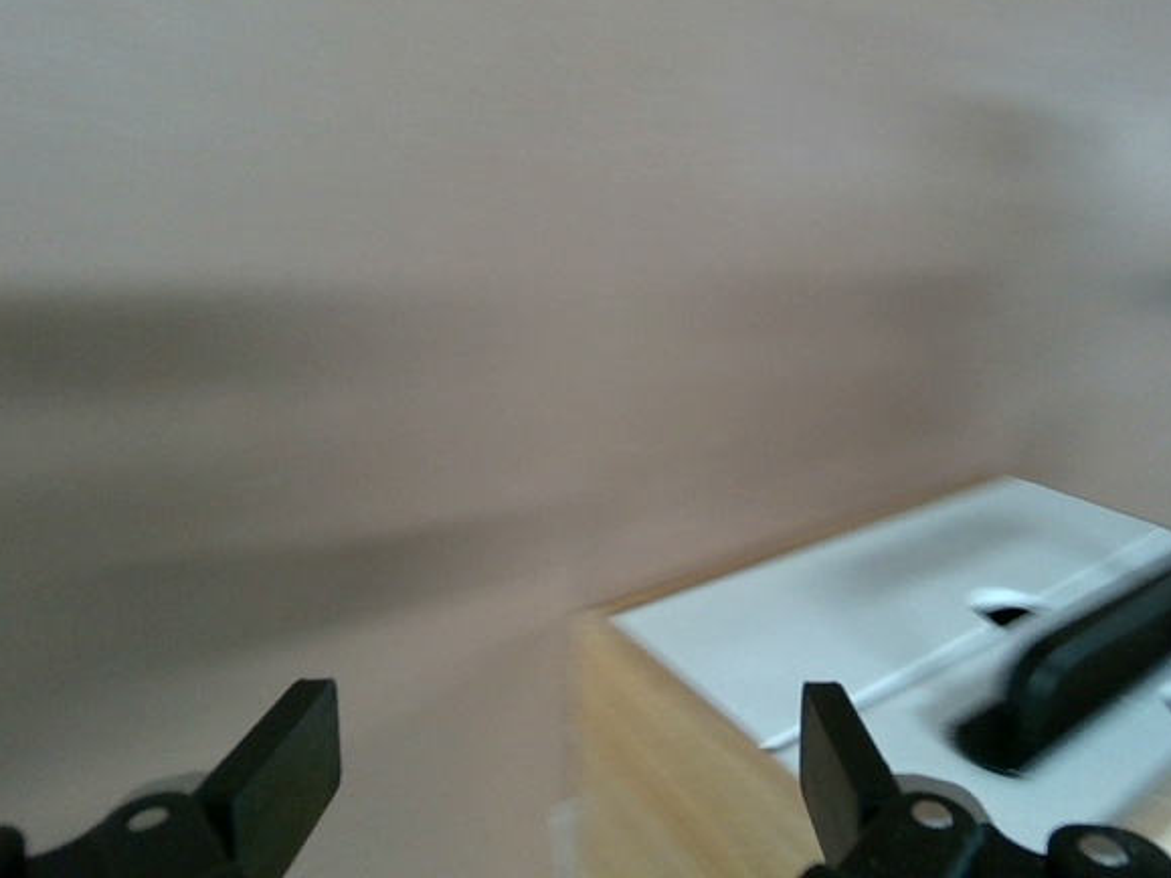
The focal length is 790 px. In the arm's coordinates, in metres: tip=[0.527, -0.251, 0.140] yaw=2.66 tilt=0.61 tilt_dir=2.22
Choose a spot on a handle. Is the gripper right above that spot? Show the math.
Handle: pixel (1099, 652)
Where the gripper would land: (376, 470)
Error right in the image ≈ 0.209 m
Error up in the image ≈ -0.070 m
Image right, in the arm's axes = (cos(yaw), sin(yaw)) = (cos(2.66), sin(2.66)) = (-0.886, 0.463)
Image up, in the arm's axes = (-sin(yaw), cos(yaw)) = (-0.463, -0.886)
Move = error right × image right + error up × image up = 0.209 × (-0.886, 0.463) + (-0.070) × (-0.463, -0.886) = (-0.153, 0.159) m
New position = tip + move = (0.527, -0.251) + (-0.153, 0.159) = (0.374, -0.092) m
Distance to move = √((-0.153)² + 0.159²) = 0.221 m
Lined up (within 0.02 m)? 0.221 ≥ 0.02, so no
